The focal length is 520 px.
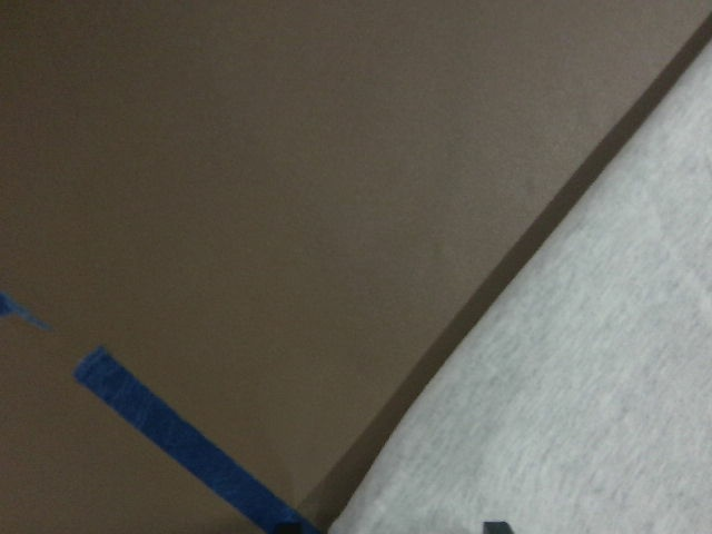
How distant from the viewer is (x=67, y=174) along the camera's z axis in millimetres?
136

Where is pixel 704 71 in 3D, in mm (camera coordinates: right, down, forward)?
(126, -72, 186)

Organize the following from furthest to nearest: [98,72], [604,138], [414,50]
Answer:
[604,138] > [414,50] > [98,72]

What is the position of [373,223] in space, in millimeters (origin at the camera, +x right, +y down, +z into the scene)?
(5, -14, 159)

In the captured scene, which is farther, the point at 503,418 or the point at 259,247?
the point at 503,418

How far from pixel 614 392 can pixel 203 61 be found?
0.570 feet

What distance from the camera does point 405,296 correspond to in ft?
0.538

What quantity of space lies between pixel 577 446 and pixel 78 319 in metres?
0.165

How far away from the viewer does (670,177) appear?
18.5 centimetres

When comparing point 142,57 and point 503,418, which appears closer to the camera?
point 142,57

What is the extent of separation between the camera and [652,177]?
183mm

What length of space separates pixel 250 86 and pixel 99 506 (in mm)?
125

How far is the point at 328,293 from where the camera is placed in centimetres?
15.7

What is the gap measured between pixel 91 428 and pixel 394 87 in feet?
0.430

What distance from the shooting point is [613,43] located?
0.176 meters

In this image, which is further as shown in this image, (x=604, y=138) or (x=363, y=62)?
(x=604, y=138)

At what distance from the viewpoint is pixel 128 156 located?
13.9cm

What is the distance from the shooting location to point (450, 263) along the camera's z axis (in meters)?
0.167

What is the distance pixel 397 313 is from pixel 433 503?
0.198 feet

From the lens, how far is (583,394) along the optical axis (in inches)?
7.14

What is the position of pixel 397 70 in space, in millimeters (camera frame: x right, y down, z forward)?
(12, -61, 157)

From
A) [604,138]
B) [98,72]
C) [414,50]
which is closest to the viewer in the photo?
[98,72]

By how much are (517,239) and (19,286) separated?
0.147 m
